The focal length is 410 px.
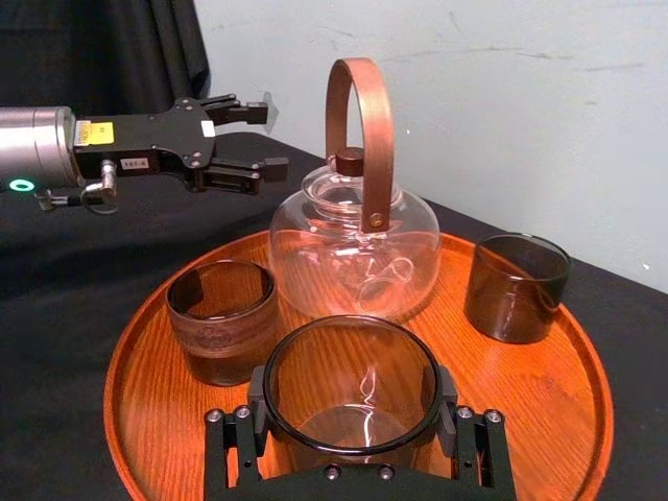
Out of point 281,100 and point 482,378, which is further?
point 281,100

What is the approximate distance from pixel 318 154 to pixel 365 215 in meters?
0.460

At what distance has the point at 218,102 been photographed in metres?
0.360

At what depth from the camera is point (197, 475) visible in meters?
0.221

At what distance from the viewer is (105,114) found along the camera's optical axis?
2.973ft

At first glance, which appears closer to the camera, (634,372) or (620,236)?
(634,372)

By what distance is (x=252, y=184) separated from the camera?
311 millimetres

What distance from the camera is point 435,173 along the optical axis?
20.66 inches

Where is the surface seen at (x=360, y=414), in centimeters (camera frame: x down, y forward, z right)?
(7.5, 19.6, 1.2)

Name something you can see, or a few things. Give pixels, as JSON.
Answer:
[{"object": "glass", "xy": [350, 389]}]

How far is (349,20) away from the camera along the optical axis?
1.805 ft

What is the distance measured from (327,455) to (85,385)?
0.711ft

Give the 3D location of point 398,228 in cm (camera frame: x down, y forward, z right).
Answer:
(-2.1, 29.8, 4.5)

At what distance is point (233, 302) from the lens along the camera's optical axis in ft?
1.029

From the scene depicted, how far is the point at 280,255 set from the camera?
1.043ft

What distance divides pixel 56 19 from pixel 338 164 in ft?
2.685

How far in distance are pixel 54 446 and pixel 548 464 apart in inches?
11.13

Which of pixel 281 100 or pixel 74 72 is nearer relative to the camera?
pixel 281 100
